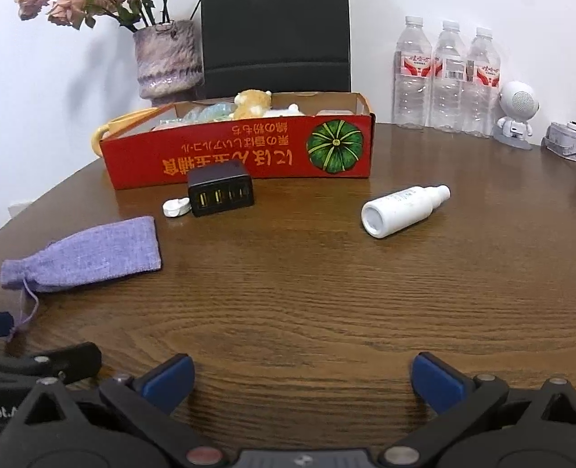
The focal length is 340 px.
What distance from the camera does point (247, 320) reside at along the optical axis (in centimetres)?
18.5

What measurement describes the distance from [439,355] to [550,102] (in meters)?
0.70

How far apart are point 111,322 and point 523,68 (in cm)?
77.8

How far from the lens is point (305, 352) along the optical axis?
0.16 metres

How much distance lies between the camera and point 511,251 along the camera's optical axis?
22.5cm

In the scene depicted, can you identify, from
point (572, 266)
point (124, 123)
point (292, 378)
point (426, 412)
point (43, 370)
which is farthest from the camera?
point (124, 123)

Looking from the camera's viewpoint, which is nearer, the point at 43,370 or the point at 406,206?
the point at 43,370

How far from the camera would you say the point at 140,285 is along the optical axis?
0.722 ft

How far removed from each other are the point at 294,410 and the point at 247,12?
572 millimetres

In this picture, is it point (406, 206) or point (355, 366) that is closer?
point (355, 366)

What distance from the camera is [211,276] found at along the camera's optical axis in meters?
0.22

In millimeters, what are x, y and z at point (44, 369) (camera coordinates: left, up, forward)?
(93, -47, 94)

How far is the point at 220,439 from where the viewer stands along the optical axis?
12.1 cm

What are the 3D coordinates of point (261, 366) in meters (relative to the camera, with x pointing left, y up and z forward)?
(0.013, -0.065, 0.156)

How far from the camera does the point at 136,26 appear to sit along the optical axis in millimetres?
530

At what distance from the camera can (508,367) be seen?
13.6 centimetres

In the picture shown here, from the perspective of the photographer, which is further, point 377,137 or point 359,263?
point 377,137

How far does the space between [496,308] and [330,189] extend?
0.20 metres

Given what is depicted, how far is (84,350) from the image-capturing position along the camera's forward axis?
129 millimetres

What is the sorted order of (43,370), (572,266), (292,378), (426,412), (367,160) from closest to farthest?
(43,370) < (426,412) < (292,378) < (572,266) < (367,160)

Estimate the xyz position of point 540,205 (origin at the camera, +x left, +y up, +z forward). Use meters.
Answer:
(-0.283, 0.043, 0.301)

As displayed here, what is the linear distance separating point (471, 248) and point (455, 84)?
1.470 ft

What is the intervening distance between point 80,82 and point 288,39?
0.59 metres
